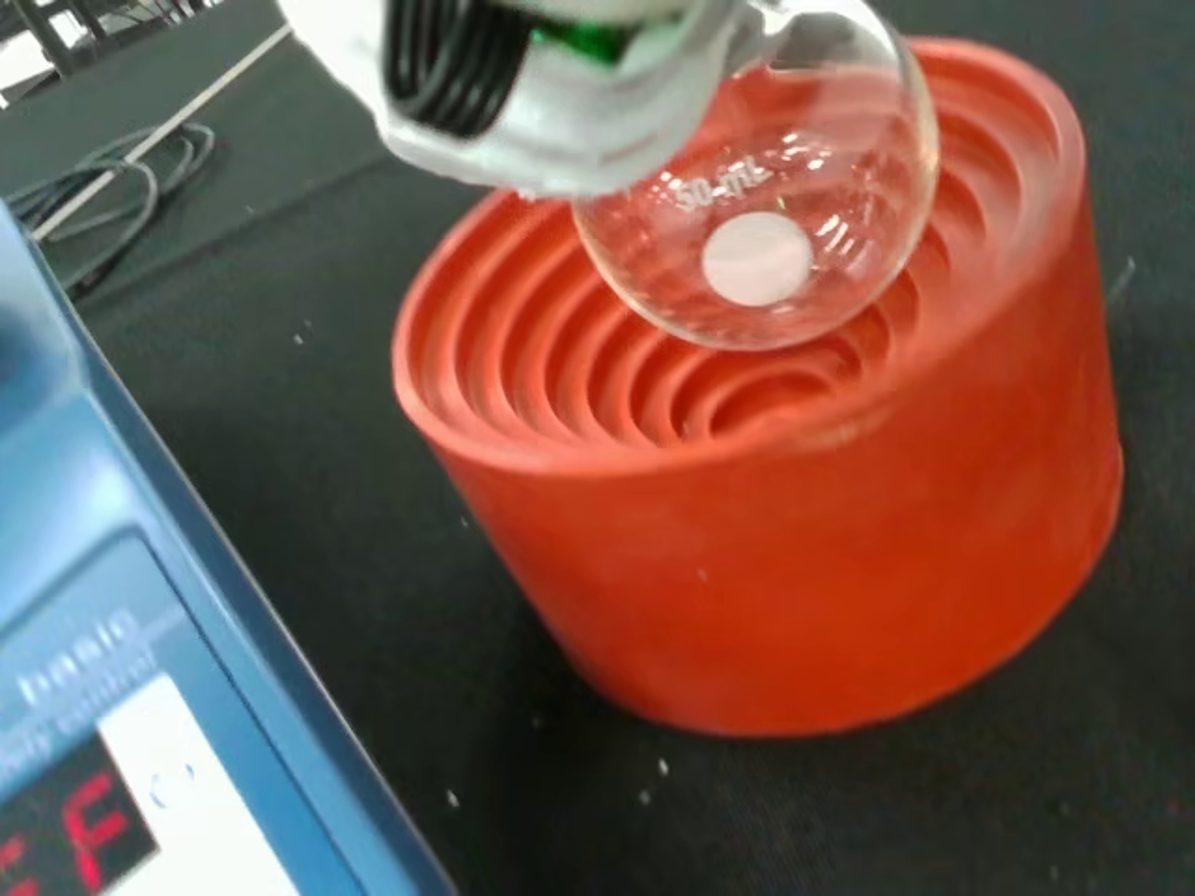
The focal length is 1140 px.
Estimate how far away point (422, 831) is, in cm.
16.0
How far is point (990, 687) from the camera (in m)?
0.144
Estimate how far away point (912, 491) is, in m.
0.125
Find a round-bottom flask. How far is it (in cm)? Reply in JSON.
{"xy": [755, 187], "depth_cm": 14.6}
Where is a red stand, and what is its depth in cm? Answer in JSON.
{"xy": [787, 484], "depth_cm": 12.1}
